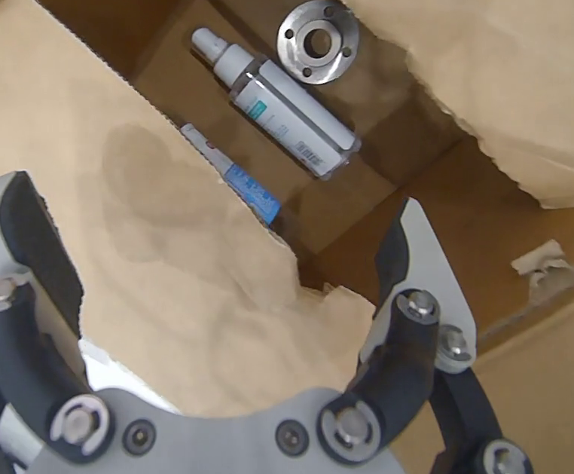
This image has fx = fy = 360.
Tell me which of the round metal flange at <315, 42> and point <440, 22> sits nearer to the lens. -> point <440, 22>
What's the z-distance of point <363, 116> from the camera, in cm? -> 27.0 cm, roughly.
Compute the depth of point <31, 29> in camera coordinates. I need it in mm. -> Maybe 104 mm.
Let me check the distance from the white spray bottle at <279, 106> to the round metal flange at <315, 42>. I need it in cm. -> Estimated: 5.9 cm.
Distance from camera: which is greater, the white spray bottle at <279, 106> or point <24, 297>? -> The white spray bottle at <279, 106> sits farther back.
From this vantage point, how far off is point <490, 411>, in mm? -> I'd say 89 mm.
